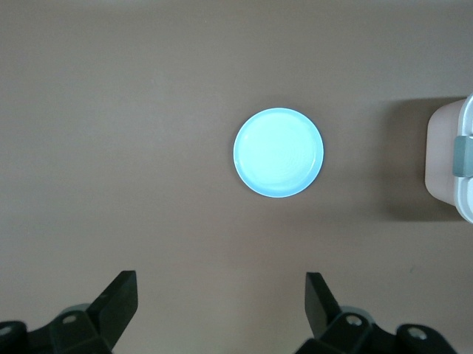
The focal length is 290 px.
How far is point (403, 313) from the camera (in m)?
0.647
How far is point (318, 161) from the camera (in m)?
0.599
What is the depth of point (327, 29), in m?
0.578
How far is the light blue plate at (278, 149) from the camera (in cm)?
60.3
